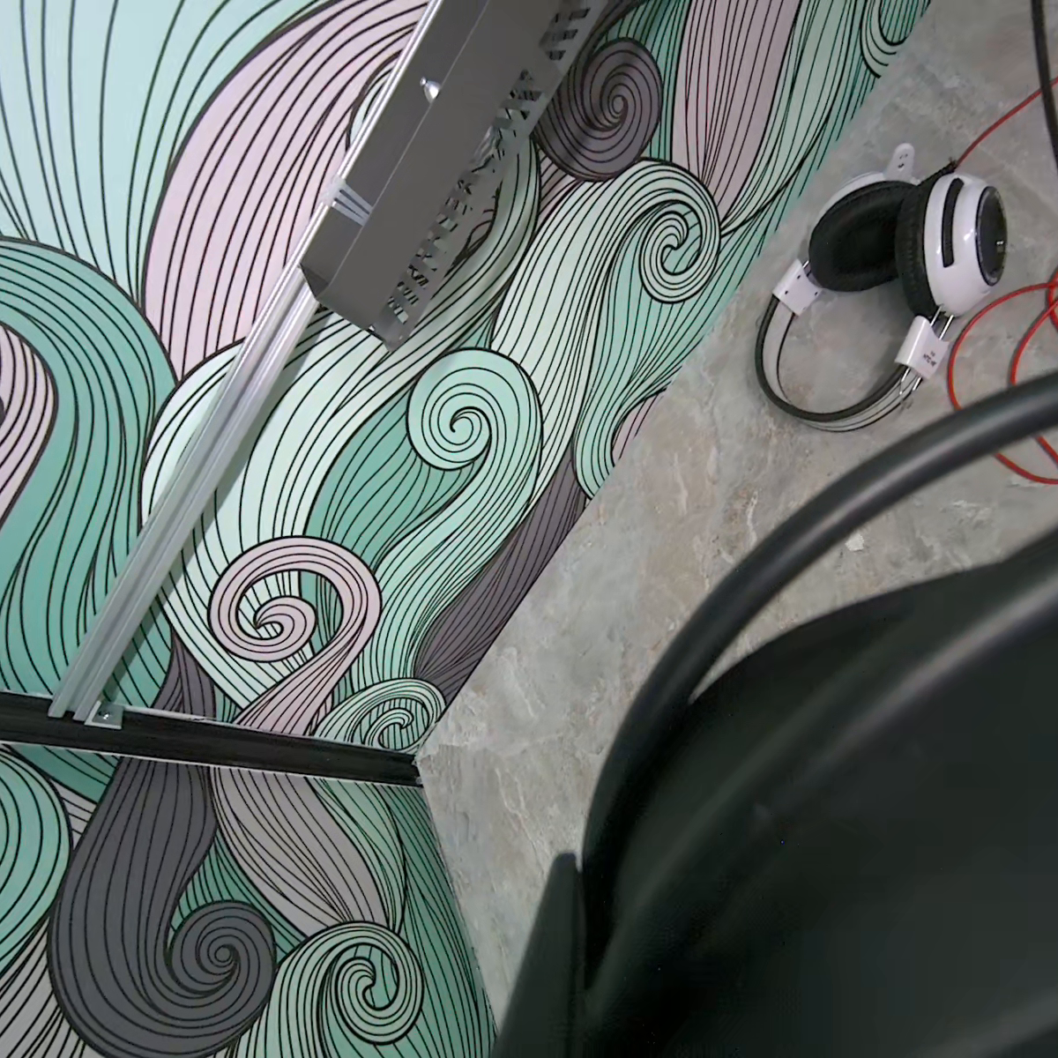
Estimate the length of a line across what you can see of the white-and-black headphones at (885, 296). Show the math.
Physical span ≈ 14.3 cm
Endpoints: (809, 246), (947, 338)
Span in pixels = √((947 − 809)² + (338 − 246)²) = 166 px
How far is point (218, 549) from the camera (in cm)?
60.3
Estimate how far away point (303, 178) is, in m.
0.48
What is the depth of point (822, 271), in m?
0.55
